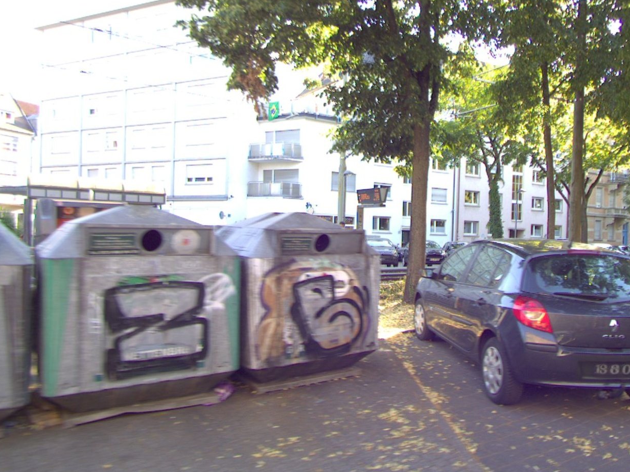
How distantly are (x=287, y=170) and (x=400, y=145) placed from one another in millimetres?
29633

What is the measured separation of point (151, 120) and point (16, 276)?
39.8 metres

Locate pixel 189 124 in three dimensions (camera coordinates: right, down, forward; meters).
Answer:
(-9.60, -8.22, 39.00)

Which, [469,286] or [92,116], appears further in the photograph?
[92,116]

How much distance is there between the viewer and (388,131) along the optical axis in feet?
31.4

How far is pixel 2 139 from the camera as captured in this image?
59.4 meters

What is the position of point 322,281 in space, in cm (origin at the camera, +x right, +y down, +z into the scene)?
(7, 42, 478)

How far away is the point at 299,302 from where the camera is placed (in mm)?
4726

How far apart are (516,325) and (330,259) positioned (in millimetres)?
1801

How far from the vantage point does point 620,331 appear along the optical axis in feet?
13.9

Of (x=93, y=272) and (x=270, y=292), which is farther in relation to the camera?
(x=270, y=292)

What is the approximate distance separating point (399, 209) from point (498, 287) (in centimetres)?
3940

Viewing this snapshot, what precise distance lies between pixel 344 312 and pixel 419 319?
8.20 ft

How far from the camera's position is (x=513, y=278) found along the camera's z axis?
4.55 metres

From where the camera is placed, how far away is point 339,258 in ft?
16.3

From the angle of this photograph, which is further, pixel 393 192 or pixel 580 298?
pixel 393 192

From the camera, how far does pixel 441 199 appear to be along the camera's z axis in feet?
151

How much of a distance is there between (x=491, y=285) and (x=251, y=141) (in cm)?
3667

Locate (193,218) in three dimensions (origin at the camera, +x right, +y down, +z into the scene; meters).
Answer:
(-9.24, -1.32, 38.78)

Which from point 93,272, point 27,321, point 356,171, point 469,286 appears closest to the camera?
point 93,272

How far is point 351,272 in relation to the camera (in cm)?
502

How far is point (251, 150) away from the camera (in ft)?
131

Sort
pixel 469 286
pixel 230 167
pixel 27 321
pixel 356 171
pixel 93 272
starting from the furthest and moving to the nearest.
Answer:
pixel 356 171
pixel 230 167
pixel 469 286
pixel 27 321
pixel 93 272
